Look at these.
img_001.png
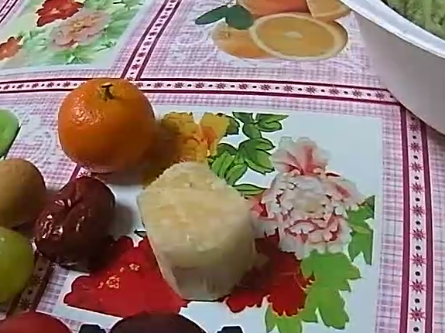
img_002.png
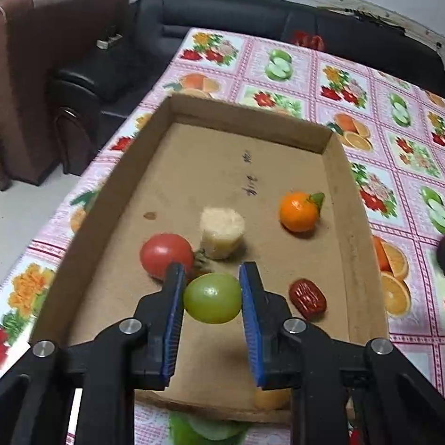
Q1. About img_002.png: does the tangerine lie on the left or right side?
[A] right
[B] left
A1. A

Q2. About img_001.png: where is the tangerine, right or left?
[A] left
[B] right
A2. A

